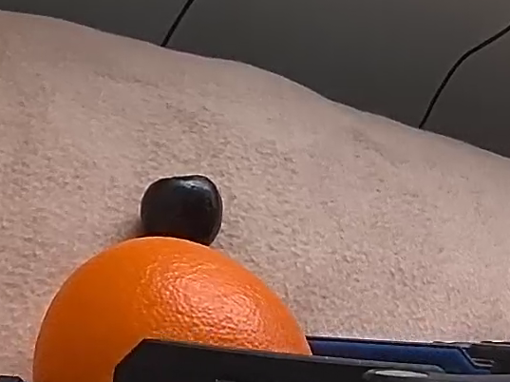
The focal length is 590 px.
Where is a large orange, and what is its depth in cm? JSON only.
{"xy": [145, 287], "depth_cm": 11.7}
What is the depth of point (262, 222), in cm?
21.9
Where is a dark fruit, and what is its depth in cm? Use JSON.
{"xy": [182, 206], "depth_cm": 18.8}
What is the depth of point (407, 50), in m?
0.433
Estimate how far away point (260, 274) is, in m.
0.202
